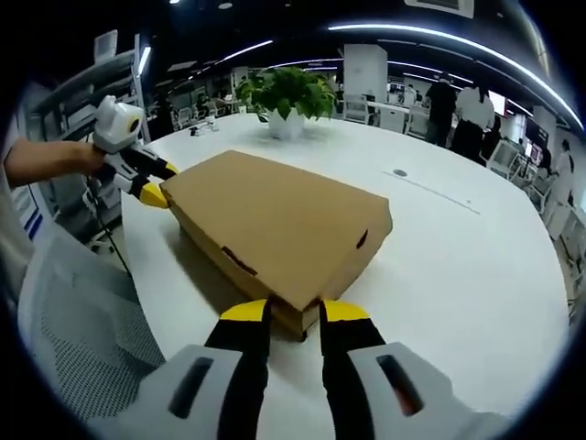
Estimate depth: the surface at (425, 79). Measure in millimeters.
3358 millimeters.
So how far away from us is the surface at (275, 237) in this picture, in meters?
Close to 0.146 meters.
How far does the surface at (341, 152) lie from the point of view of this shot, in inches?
It's roughly 22.6 inches from the lens.
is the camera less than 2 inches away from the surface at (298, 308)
No
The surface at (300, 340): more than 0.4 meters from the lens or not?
No
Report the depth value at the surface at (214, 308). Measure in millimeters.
Around 192 millimeters.
